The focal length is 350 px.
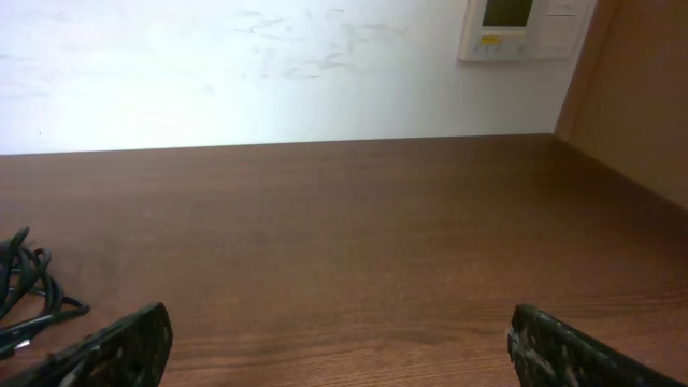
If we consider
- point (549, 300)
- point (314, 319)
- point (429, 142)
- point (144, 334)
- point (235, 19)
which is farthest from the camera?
point (429, 142)

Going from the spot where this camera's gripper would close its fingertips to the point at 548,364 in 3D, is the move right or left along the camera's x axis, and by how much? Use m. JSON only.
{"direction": "right", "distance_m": 0.046}

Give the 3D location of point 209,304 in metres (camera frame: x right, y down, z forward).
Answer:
(-0.119, 0.101, 0.314)

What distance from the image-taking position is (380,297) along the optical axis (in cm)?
32.8

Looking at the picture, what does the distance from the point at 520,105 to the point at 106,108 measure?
740 mm

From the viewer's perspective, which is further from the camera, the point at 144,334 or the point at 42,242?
the point at 42,242

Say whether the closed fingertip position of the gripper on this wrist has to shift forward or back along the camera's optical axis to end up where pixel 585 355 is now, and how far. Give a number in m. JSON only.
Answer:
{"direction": "back", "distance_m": 0.029}

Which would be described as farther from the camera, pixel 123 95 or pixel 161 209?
pixel 123 95

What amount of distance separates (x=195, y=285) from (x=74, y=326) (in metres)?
0.097

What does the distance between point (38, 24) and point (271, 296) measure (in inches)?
19.90

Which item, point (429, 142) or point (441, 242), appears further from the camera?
point (429, 142)

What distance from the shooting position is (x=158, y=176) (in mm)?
511

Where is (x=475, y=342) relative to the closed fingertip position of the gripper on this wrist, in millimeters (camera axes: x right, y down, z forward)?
(113, 91, 195)

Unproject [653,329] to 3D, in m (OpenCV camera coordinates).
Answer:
(0.278, 0.122, 0.308)

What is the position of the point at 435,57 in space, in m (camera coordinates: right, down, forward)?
(0.165, -0.234, 0.603)

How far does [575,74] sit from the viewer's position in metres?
0.663

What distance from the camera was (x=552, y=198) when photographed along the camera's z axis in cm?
50.0

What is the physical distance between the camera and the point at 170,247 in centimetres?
37.9

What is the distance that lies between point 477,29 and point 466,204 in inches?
12.43

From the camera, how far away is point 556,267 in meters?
0.374

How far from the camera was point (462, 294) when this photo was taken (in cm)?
33.6

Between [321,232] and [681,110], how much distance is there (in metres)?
0.550

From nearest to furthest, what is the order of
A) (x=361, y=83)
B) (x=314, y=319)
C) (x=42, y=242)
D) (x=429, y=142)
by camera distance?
(x=314, y=319)
(x=42, y=242)
(x=361, y=83)
(x=429, y=142)

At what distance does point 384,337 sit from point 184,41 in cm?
49.7

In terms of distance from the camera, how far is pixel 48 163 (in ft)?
1.755

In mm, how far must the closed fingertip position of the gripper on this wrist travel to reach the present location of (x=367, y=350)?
208

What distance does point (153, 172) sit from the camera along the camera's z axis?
523 millimetres
